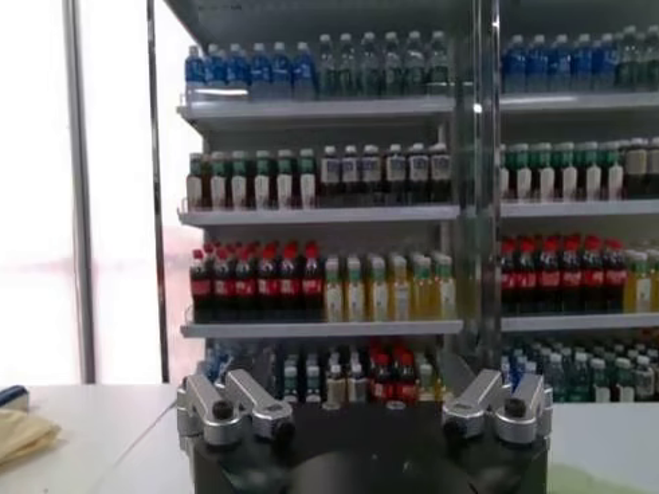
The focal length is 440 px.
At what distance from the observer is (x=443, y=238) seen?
1658 mm

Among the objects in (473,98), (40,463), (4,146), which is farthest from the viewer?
(4,146)

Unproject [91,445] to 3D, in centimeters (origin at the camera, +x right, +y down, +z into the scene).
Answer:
(-27.5, 22.9, 50.4)

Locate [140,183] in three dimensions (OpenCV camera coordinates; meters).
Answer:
(-0.828, -0.278, 1.929)

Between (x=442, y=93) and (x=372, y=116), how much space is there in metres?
0.236

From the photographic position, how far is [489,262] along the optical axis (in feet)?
4.030

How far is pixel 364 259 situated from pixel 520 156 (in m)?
0.589

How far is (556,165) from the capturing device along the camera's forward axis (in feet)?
4.546

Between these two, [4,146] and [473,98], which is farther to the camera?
[4,146]

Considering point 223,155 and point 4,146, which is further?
point 4,146

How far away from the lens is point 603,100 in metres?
1.324

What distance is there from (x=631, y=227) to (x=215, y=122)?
1.566 meters

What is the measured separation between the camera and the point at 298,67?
1.373 m

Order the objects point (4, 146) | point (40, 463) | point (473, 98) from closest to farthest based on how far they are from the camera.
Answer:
point (40, 463)
point (473, 98)
point (4, 146)

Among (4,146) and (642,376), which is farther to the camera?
(4,146)

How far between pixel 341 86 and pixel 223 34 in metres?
0.555

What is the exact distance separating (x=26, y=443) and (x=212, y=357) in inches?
38.47

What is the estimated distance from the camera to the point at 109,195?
1.929m

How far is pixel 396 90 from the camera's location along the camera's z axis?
1392 mm

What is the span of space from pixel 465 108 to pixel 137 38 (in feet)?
4.756

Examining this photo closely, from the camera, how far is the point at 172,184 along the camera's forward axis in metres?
1.541

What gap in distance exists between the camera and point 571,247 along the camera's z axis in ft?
4.552

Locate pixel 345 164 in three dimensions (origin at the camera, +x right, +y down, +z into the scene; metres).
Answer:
(0.050, -0.253, 1.362)
